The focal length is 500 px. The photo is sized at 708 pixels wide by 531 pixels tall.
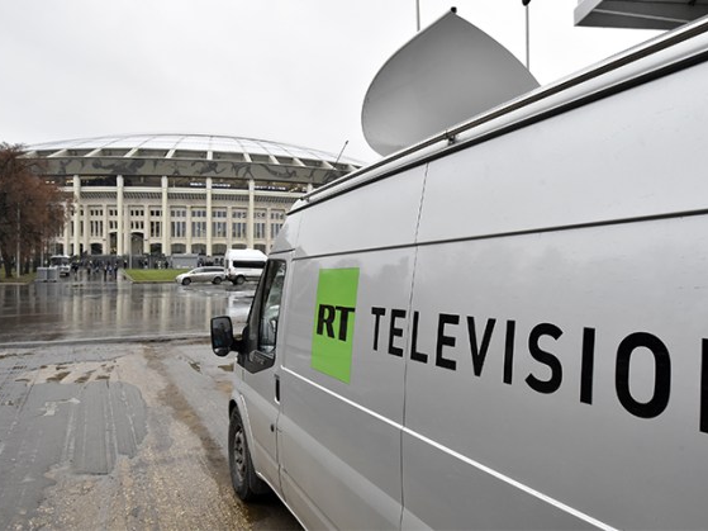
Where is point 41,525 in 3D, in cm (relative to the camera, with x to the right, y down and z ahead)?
(-212, 176, 347)

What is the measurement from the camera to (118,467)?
4.43m

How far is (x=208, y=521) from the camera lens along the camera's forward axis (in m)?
3.48

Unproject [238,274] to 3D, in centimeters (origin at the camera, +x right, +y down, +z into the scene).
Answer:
(-907, 70, 3973)

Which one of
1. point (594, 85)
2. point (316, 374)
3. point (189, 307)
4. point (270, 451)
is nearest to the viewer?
point (594, 85)

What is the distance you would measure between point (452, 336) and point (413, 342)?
0.23 metres

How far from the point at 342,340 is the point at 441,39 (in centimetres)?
209

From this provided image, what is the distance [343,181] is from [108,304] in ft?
67.8

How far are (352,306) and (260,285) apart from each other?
1650mm

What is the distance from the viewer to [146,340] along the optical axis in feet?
37.9

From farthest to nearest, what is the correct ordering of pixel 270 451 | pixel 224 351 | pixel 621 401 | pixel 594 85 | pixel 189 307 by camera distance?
1. pixel 189 307
2. pixel 224 351
3. pixel 270 451
4. pixel 594 85
5. pixel 621 401

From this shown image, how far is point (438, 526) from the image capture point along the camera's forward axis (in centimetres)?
167

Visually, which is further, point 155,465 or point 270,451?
point 155,465

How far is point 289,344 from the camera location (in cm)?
300

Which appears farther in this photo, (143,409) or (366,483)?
(143,409)

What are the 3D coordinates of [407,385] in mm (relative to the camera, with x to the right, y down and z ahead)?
(200, 450, 1848)

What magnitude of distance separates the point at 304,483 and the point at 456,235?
5.70 ft

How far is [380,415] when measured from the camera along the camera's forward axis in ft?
6.58

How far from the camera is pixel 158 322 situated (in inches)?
586

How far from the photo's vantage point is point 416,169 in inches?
80.8

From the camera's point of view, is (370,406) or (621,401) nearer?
(621,401)

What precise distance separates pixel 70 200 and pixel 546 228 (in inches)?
2362

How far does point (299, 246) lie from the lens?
3172 mm
